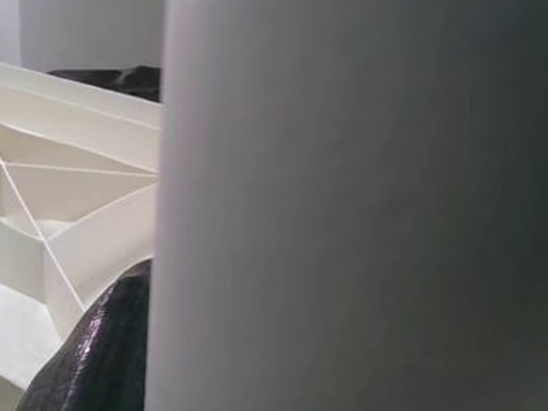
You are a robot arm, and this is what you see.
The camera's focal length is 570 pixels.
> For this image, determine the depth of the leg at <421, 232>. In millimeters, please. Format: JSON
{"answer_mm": 53}
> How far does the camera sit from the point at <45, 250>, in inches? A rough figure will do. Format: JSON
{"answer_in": 11}
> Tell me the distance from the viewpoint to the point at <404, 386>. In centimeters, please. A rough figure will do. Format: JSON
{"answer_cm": 6}
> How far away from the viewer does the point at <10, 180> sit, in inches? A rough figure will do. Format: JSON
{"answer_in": 13}
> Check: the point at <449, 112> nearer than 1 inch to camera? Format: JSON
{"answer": false}
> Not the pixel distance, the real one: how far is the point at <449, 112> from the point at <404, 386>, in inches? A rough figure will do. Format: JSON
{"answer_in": 1}
